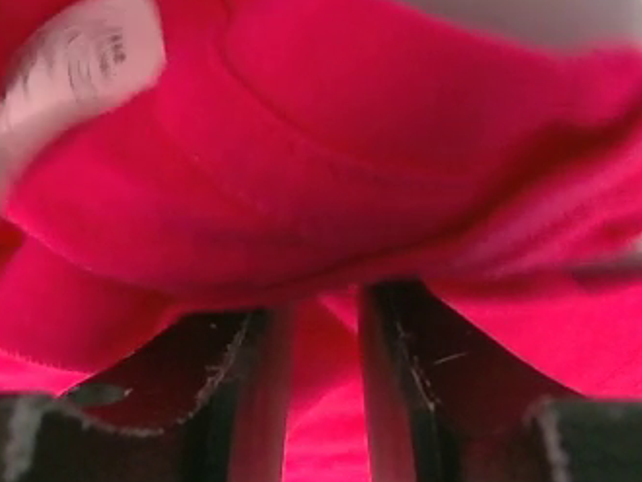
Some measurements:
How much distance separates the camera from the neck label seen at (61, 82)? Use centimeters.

12.1 cm.

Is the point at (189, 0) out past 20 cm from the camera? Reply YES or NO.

NO.

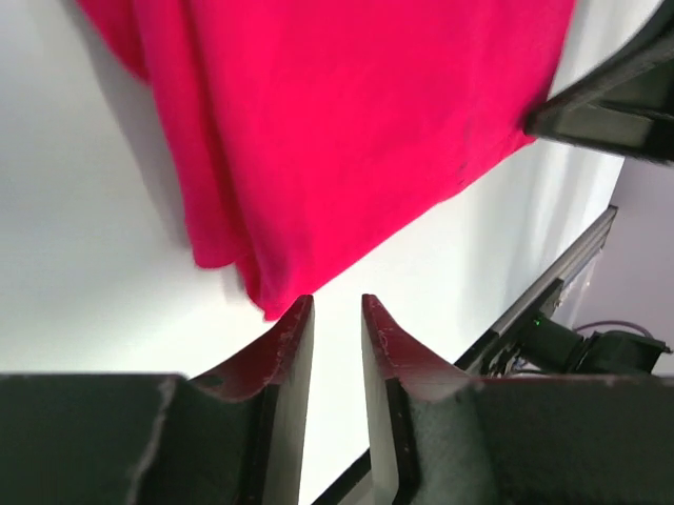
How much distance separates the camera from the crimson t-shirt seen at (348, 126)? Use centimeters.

16.1 cm.

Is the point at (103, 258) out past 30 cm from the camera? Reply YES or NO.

NO.

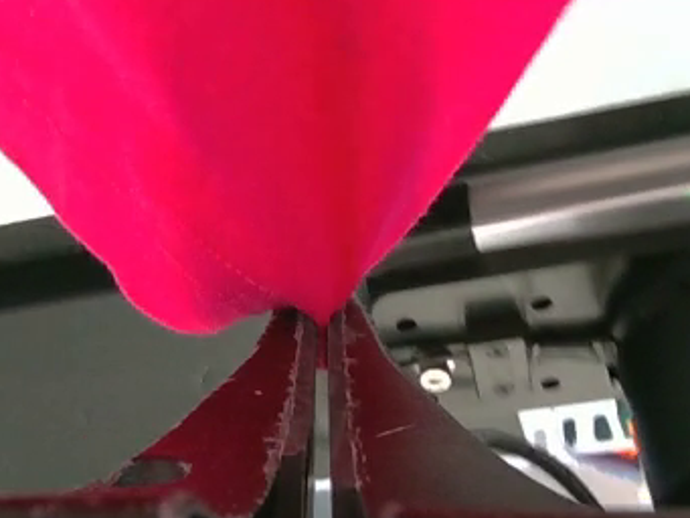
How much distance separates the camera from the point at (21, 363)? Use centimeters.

25.0 cm.

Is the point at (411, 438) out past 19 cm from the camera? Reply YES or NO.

NO.

